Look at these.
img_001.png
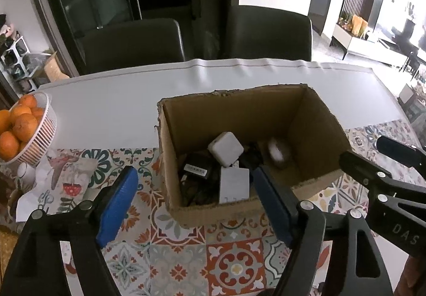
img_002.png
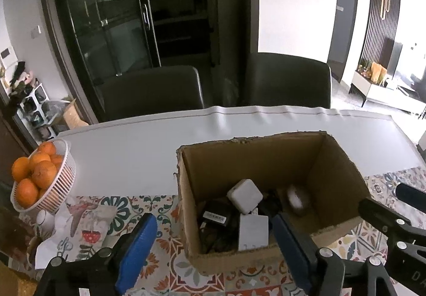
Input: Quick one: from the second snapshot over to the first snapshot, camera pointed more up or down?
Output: down
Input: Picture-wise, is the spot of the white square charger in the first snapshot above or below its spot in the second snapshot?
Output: above
